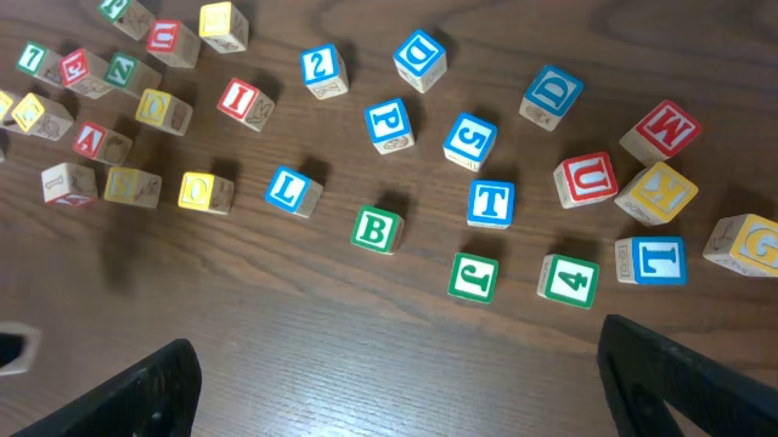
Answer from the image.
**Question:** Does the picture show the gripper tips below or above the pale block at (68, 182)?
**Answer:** The gripper tips appear below the pale block at (68, 182) in the picture.

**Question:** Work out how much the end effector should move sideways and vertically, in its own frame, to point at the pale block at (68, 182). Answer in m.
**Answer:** The in-plane displacement from the gripper axis to the pale block at (68, 182) amounts to 0.289 m to the left and 0.048 m down.

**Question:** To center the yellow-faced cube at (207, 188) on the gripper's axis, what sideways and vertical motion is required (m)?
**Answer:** Go 0.147 m to the left and 0.042 m down.

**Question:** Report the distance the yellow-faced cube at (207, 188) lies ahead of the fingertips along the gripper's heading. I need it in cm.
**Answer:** I'd say 23.0 cm.

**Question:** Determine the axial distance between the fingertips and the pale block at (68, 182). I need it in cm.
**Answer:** Still 26.1 cm.

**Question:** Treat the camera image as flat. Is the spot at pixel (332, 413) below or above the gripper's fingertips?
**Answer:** In the camera image, the spot at pixel (332, 413) is below the gripper's fingertips.

